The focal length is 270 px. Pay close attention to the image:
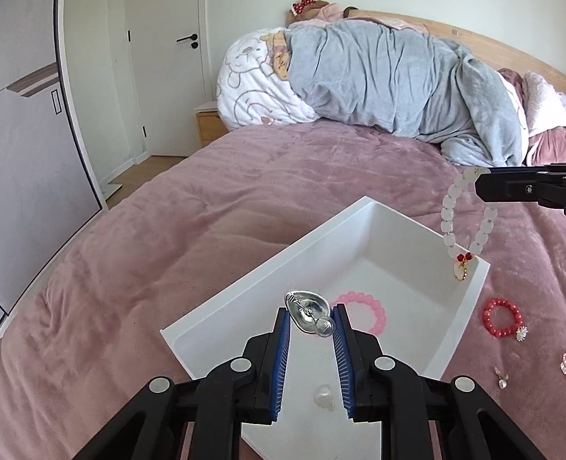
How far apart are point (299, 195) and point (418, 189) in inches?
10.79

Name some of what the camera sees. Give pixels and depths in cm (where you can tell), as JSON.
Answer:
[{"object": "silver ring", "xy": [308, 317]}, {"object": "white bracelet", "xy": [469, 218]}, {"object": "white bin", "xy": [473, 296], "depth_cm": 20.3}]

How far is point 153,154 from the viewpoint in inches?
89.07

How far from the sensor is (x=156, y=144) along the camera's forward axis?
217.5 centimetres

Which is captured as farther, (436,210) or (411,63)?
(411,63)

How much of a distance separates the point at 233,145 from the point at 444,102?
2.170 ft

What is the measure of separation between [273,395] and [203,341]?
16.5 cm

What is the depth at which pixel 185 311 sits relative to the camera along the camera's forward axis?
0.992 feet

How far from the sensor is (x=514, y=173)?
113mm

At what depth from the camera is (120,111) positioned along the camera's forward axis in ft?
5.99

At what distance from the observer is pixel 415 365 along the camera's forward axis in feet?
0.81

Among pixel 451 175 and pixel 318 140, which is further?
pixel 318 140

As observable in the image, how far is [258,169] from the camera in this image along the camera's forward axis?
586 mm

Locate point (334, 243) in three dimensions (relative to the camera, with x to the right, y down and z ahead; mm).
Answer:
(58, 15, 301)

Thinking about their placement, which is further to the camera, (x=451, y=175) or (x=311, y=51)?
(x=311, y=51)

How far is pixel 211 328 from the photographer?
0.683 feet

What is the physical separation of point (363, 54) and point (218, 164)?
60.0 cm

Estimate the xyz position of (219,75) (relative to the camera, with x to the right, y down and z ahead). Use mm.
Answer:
(-242, -569, 841)
